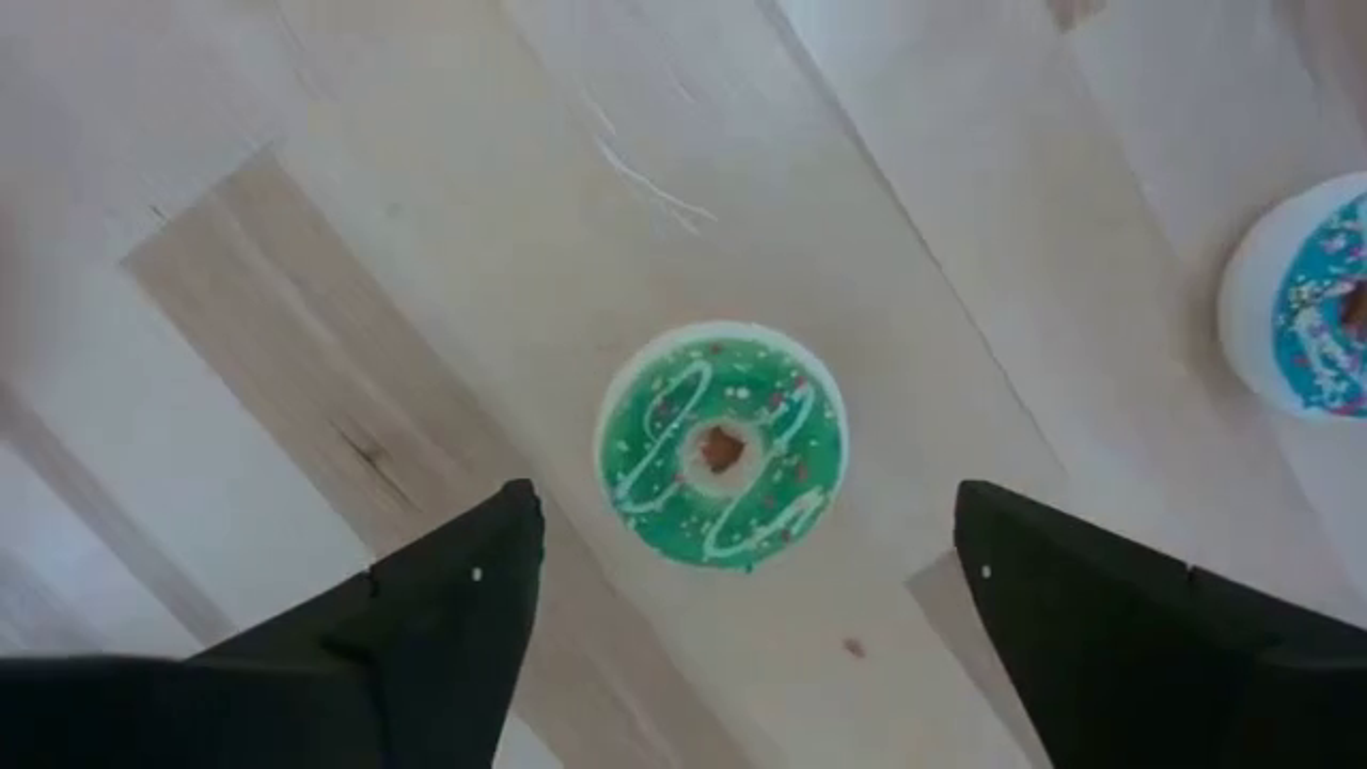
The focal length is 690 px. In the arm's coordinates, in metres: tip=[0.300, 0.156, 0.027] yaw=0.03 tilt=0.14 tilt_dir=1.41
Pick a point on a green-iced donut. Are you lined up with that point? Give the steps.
Green-iced donut: pixel (723, 377)
Going straight down, the gripper lands at: (740, 468)
Gap right in the image: about -0.003 m
Gap up in the image: about 0.017 m
Image right, in the arm's axes = (cos(yaw), sin(yaw)) = (cos(0.03), sin(0.03)) = (1.000, 0.030)
Image up, in the arm's axes = (-sin(yaw), cos(yaw)) = (-0.030, 1.000)
Move = gap right * image right + gap up * image up = -0.003 * (1.000, 0.030) + 0.017 * (-0.030, 1.000) = (-0.004, 0.017) m
Goal = tip + move = (0.300, 0.156) + (-0.004, 0.017) = (0.296, 0.173) m
Distance to move = sqrt((-0.004)^2 + 0.017^2) = 0.017 m
Lined up (within 0.02 m)? 0.017 < 0.02, so yes
